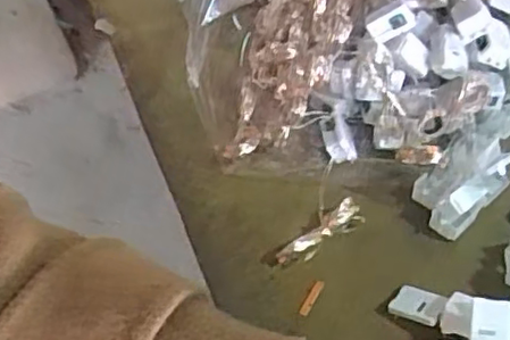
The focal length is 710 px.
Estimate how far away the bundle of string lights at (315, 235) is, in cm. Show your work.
Edge pixels: (272, 266), (359, 205)
Actual size: about 5.7 cm
Size in pixels = sqrt((359 - 272)^2 + (266 - 205)^2) = 106 px
Distance from the camera = focal length * actual size / size in pixels = 710 * 5.7 / 106 = 38.2 cm
